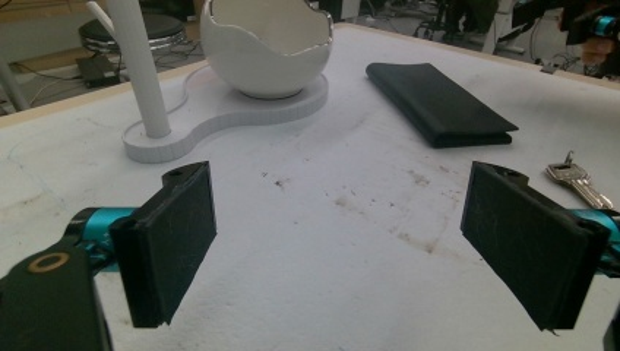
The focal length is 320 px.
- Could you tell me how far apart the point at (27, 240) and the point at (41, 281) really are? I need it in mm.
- 190 millimetres or so.
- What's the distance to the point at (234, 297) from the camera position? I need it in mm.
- I'd estimate 173 millimetres.
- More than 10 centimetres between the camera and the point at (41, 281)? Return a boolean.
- False
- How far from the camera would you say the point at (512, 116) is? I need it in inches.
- It's about 14.6 inches away.
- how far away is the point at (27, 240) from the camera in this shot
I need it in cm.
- Roughly 19.5 centimetres from the viewpoint.
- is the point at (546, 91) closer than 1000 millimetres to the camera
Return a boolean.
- True
